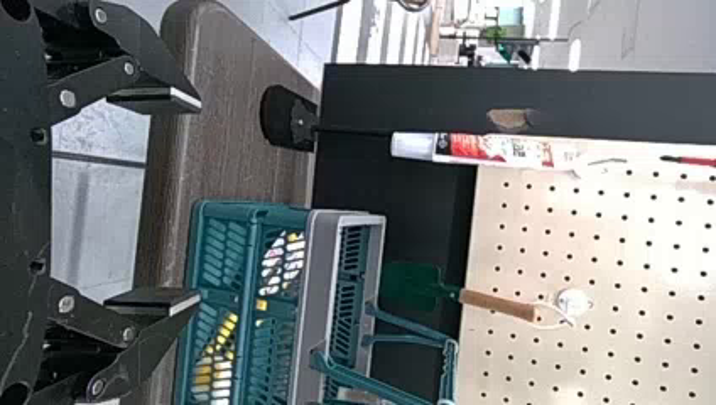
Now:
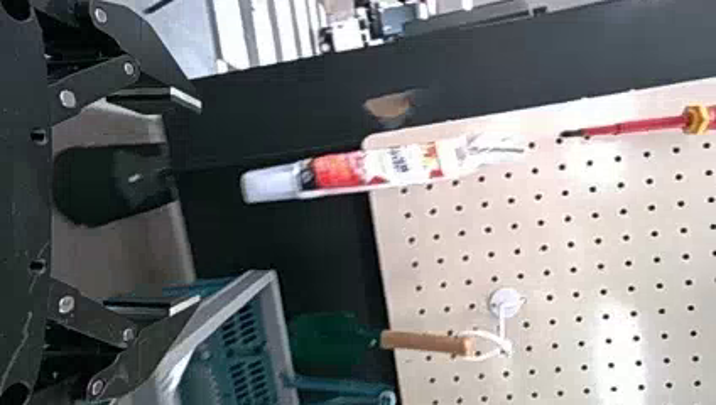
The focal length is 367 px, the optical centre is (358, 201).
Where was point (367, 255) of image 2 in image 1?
[457, 234]
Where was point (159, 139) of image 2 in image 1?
[317, 103]
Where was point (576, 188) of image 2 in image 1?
[663, 218]
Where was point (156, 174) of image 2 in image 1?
[310, 126]
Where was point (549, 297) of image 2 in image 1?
[615, 309]
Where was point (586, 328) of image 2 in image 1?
[645, 346]
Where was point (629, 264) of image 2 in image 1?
[701, 298]
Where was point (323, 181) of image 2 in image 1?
[454, 150]
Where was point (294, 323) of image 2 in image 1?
[388, 264]
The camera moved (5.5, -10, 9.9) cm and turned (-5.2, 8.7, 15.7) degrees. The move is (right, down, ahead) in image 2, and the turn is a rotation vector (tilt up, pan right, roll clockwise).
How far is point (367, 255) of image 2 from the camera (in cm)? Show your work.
Same point in image 1: (457, 234)
Lens distortion: small
Corrected for the turn = (457, 234) rotated by (5.2, -8.7, -15.7) degrees = (400, 181)
Parallax in y = 181 - 255 = -74 px
Pixels from centre = 181 - 201 = -20 px
Depth = (focal length × move down - pixels from centre × move ahead) / parallax = (367 × (-10) - (-20) × 9.9) / (-74) = (-3670 - (-198)) / (-74) = -3472 / (-74) = 46.9 cm
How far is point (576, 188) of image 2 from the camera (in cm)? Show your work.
Same point in image 1: (663, 218)
Lens distortion: small
Corrected for the turn = (663, 218) rotated by (5.2, -8.7, -15.7) degrees = (571, 117)
Parallax in y = 117 - 188 = -71 px
Pixels from centre = 117 - 201 = -84 px
Depth = (focal length × move down - pixels from centre × move ahead) / parallax = (367 × (-10) - (-84) × 9.9) / (-71) = (-3670 - (-831.6)) / (-71) = -2838.4 / (-71) = 40.0 cm
